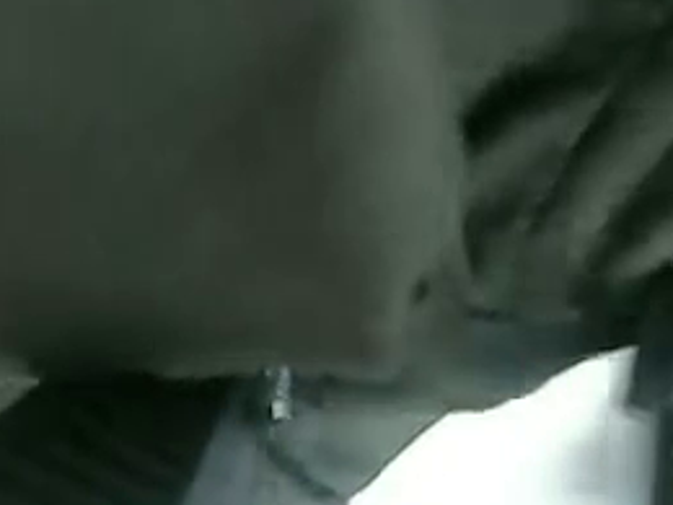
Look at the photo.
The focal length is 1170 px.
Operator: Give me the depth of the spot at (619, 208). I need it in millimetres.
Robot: Maybe 131mm.
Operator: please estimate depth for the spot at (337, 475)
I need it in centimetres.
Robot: That's 14.6cm.
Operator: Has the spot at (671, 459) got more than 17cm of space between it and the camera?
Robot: no
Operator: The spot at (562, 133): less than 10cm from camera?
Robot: no
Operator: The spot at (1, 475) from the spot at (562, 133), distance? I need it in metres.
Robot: roughly 0.068m
